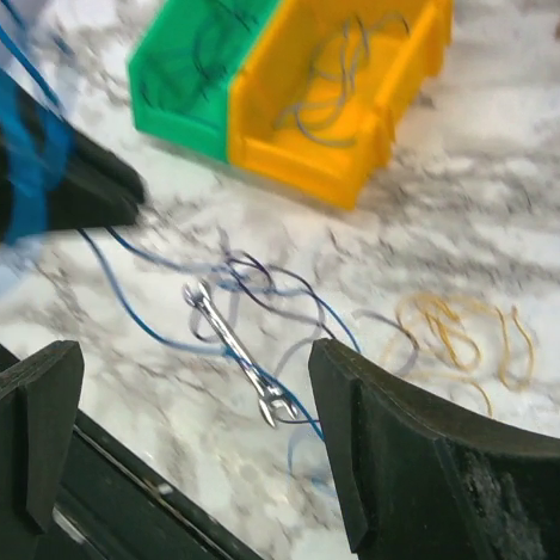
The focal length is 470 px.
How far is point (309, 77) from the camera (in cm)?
42.8
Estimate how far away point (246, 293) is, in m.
0.405
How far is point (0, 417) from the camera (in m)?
0.093
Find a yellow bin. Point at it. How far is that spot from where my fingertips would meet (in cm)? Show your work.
Where the fingertips would meet: at (195, 351), depth ≈ 14.9 cm
Yellow bin: at (350, 60), depth ≈ 41.5 cm
Ahead = object depth - fingertip depth = 41.5 - 14.9 = 26.6 cm
Right of the fingertips ≈ 12.7 cm
Down from the fingertips ≈ -22.4 cm
Total distance = sqrt(ahead^2 + right^2 + down^2) = sqrt(26.6^2 + 12.7^2 + (-22.4)^2) = 37.0 cm
